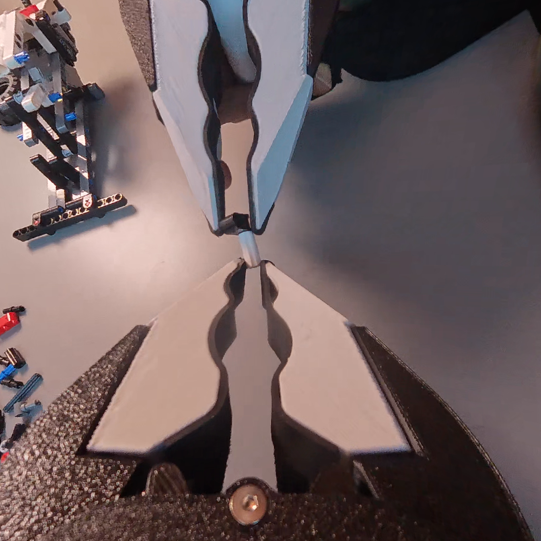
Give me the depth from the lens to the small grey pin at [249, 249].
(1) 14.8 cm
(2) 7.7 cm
1

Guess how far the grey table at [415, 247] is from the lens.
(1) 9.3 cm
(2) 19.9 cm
2

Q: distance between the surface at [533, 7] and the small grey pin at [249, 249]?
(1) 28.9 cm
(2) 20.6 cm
1

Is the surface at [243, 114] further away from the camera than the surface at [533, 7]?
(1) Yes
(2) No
2

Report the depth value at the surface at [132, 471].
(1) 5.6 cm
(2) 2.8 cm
1

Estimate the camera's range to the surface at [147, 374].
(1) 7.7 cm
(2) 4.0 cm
1

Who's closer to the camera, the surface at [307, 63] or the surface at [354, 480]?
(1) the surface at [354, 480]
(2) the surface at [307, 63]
1

